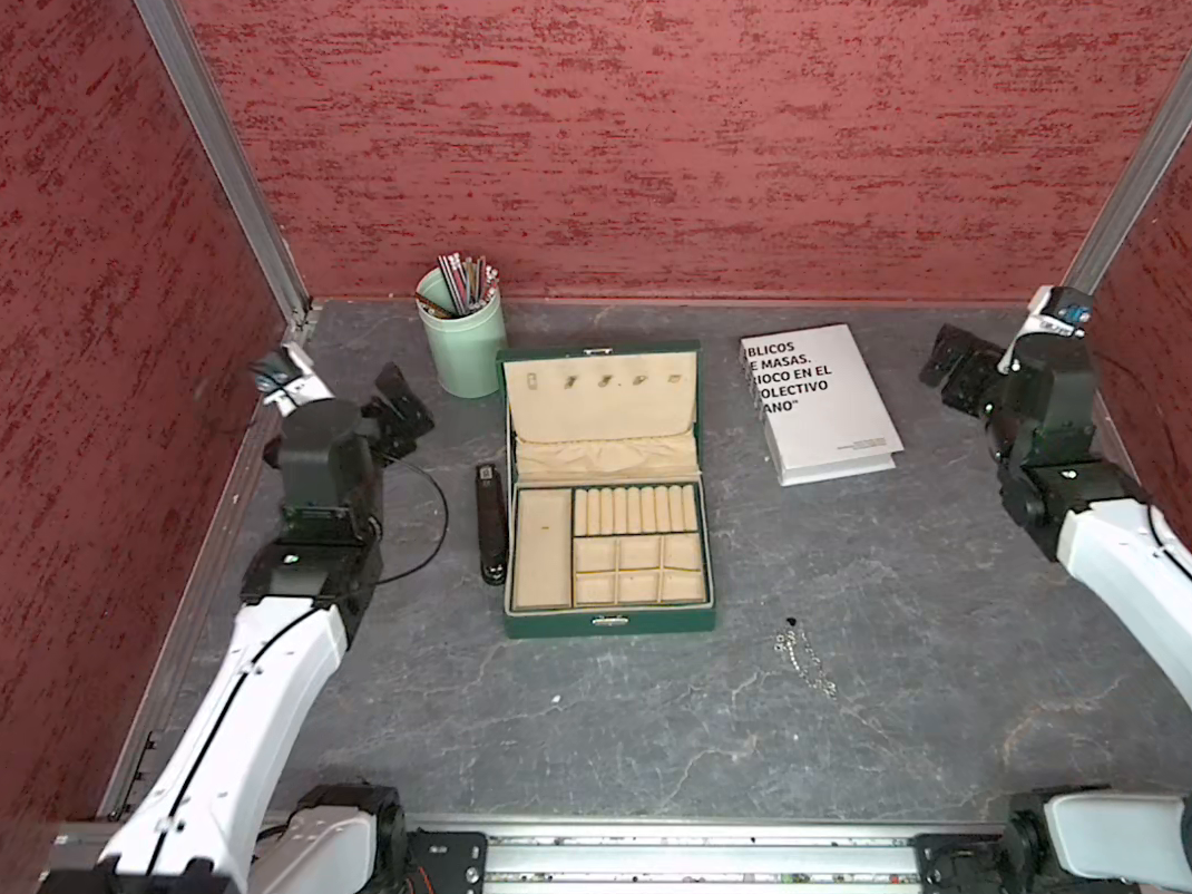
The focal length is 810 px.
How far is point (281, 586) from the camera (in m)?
0.560
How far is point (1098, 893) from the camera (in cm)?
74.3
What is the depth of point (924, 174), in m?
1.088
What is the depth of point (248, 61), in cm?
96.5
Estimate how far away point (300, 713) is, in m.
0.519
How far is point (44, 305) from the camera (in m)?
0.751
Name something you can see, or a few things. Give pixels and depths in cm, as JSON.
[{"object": "coloured pencils bundle", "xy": [470, 282], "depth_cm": 105.7}]
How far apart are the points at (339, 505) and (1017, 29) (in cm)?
89.4
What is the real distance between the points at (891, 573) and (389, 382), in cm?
61.5
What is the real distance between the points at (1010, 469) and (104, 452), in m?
0.875
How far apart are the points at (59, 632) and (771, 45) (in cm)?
96.4
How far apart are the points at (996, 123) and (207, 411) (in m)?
1.072
